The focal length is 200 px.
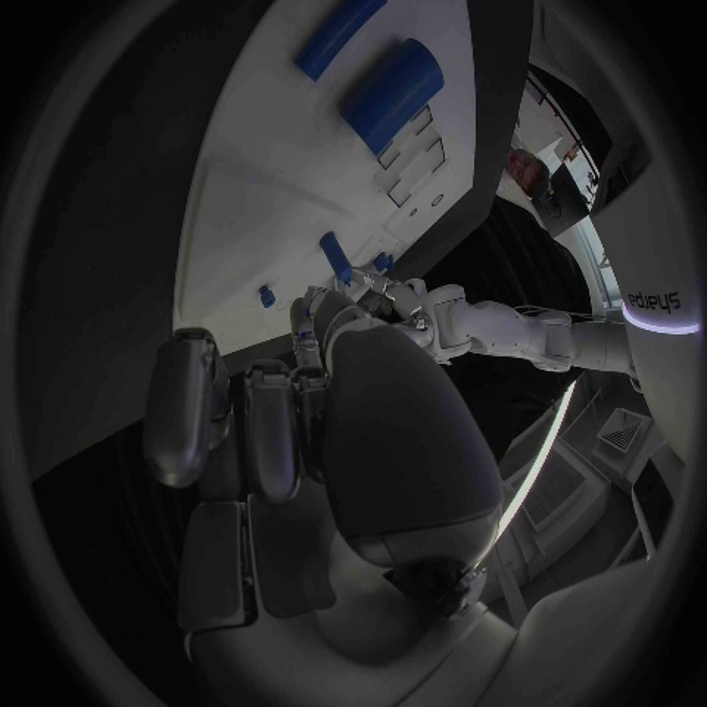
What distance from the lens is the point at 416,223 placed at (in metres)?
0.283

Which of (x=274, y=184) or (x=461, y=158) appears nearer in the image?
(x=274, y=184)

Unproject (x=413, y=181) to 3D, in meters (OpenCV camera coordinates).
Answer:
(0.065, -0.136, 0.163)

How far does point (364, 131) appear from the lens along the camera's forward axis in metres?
0.084

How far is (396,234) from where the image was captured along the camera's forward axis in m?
0.283

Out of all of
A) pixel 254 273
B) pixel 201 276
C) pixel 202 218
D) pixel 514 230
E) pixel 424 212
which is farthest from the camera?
pixel 514 230

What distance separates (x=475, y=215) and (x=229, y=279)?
0.626 meters

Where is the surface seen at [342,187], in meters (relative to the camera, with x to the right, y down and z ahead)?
(-0.004, -0.114, 0.149)

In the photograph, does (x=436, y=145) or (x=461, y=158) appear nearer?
(x=436, y=145)

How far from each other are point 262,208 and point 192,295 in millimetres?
73

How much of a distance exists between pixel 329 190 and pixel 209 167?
0.098m

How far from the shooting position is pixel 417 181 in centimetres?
16.7

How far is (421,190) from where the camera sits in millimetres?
207

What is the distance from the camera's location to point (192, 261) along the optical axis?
0.097 m

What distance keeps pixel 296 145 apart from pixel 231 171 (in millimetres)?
43

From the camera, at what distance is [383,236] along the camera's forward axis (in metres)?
0.268

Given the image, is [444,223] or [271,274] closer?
[271,274]

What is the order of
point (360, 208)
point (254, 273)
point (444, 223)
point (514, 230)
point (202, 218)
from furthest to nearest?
point (514, 230), point (444, 223), point (360, 208), point (254, 273), point (202, 218)

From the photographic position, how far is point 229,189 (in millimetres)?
82

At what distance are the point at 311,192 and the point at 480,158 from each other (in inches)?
11.25

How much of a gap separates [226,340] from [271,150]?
0.634 feet

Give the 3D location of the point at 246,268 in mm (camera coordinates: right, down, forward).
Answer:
(-80, -53, 140)

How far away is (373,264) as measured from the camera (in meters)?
0.326
